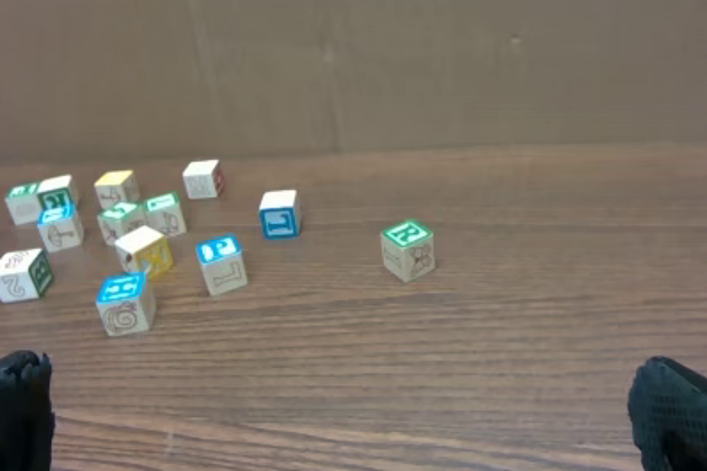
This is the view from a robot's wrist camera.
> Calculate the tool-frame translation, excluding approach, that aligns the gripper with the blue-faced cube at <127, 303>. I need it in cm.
left: 15.9 centimeters, down: 17.2 centimeters
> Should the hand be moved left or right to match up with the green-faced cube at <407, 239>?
right
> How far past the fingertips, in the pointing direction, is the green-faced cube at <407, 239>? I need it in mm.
288 millimeters
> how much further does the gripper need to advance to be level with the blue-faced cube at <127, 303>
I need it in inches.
9.7 inches
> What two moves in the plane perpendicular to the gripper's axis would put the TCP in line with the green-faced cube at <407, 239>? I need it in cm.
right: 3.4 centimeters, down: 14.5 centimeters
